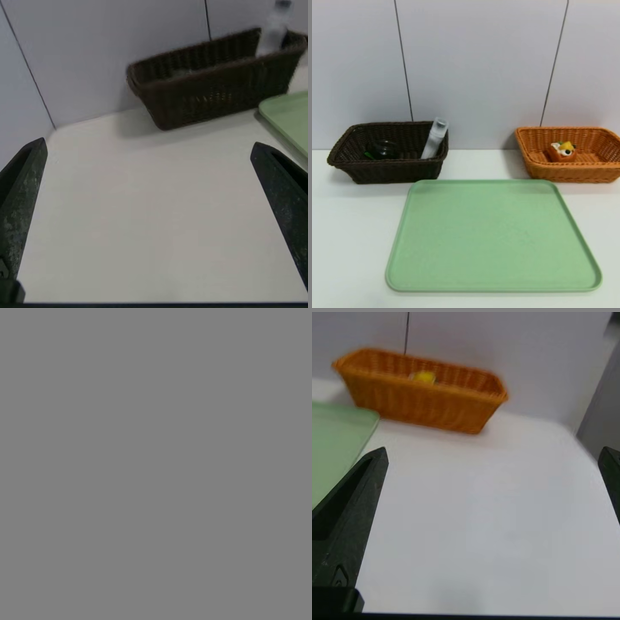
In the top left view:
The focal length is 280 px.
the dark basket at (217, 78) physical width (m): 0.254
